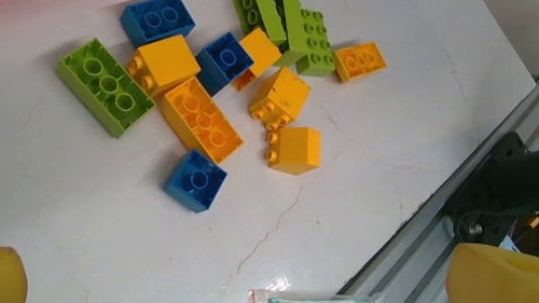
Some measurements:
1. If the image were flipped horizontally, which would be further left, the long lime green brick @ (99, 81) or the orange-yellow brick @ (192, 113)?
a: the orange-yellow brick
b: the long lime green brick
a
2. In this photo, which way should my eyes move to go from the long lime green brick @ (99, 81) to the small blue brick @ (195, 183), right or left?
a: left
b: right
b
